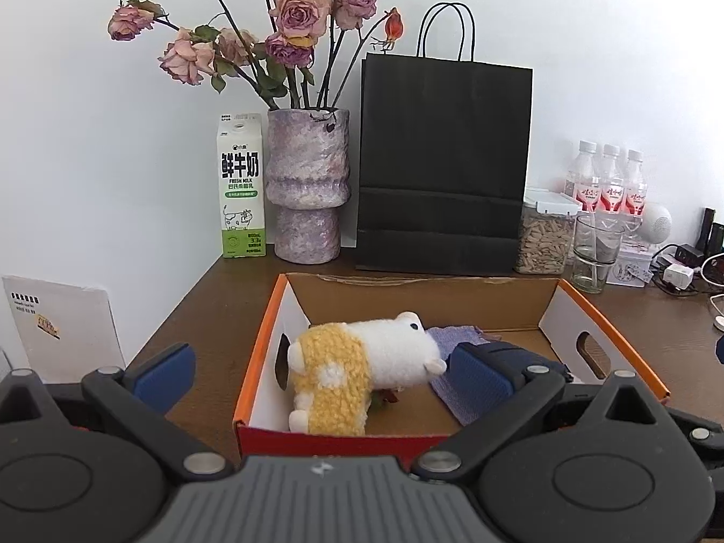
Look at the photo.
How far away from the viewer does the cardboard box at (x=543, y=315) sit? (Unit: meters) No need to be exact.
approx. 0.44 m

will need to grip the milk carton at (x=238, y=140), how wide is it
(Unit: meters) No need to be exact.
approx. 0.07 m

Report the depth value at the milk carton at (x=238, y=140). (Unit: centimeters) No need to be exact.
approx. 60 cm

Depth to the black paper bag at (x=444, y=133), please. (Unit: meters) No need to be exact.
approx. 0.55 m

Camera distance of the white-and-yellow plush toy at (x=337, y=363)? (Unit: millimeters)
approx. 274 mm

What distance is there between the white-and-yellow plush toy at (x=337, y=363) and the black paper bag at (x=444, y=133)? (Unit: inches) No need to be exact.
approx. 16 in

